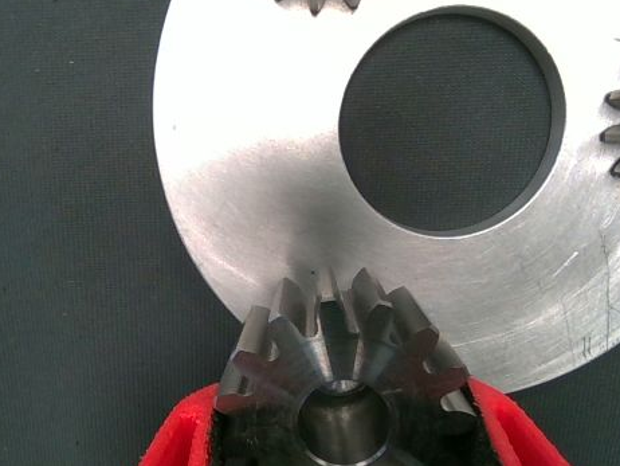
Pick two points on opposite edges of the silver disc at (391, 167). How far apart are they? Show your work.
True size ≈ 10.4 cm
Endpoints: (160, 167), (609, 167)
Size in the image = 609 - 160 = 449 px
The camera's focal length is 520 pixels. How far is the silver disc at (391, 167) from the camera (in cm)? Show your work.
Depth = focal length * true size / size in the image = 520 * 10.4 / 449 = 12.0 cm
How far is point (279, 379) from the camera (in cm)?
8.2
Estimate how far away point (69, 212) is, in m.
0.133
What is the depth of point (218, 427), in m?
0.082
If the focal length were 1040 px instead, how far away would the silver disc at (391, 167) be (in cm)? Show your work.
Depth = focal length * true size / size in the image = 1040 * 10.4 / 449 = 24.1 cm
